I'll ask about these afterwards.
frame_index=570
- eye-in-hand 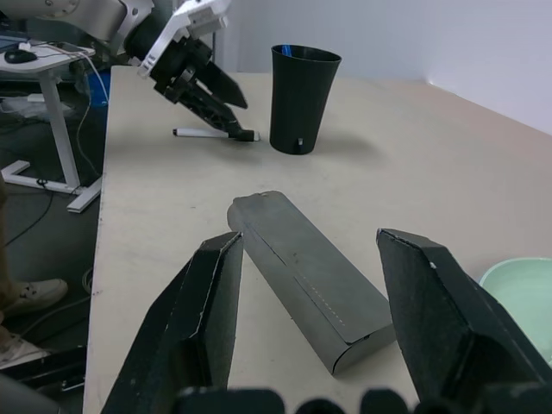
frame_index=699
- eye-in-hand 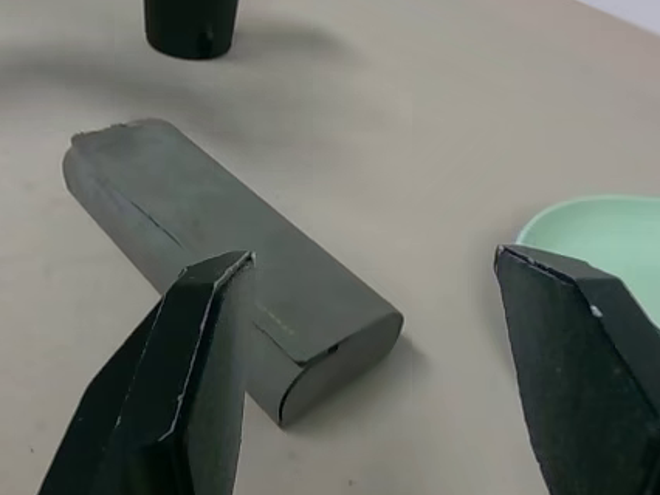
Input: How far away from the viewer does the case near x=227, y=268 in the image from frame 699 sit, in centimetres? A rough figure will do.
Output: 9 centimetres
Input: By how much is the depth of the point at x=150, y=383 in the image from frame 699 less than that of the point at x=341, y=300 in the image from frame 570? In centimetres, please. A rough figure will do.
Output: 13 centimetres
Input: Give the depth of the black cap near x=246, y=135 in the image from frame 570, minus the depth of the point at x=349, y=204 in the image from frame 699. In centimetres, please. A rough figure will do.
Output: 14 centimetres
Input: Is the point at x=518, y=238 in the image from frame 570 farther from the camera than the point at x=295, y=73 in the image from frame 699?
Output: No
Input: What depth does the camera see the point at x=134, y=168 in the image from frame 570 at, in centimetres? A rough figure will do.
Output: 35 centimetres
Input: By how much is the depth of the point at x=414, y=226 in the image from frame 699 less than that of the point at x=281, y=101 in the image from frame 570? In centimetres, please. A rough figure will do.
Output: 11 centimetres
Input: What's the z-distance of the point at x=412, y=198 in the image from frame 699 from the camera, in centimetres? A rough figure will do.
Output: 31 centimetres
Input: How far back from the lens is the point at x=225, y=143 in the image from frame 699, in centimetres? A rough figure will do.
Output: 32 centimetres
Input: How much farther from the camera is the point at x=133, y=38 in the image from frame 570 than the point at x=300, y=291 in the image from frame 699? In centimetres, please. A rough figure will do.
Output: 14 centimetres
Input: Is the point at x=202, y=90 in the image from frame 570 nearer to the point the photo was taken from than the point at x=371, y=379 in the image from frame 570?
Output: No
